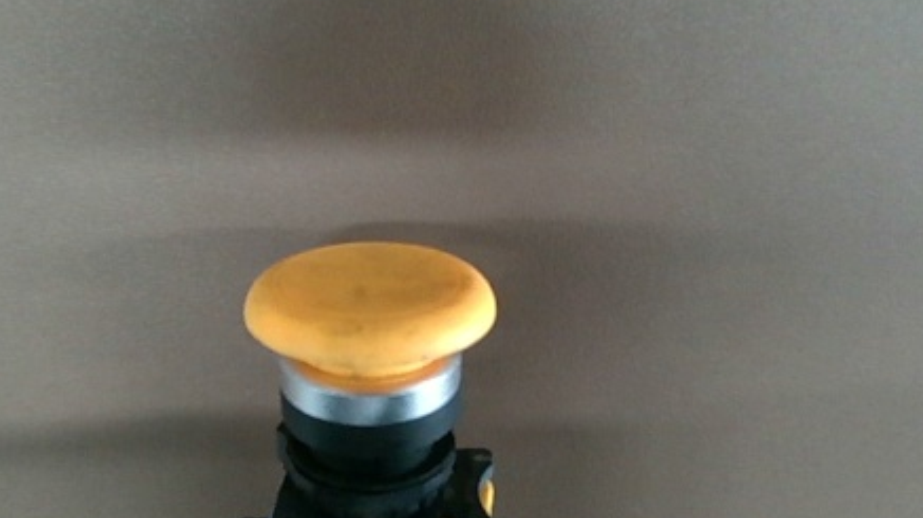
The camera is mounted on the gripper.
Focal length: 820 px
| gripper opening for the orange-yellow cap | 39 millimetres |
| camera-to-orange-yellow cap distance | 124 millimetres |
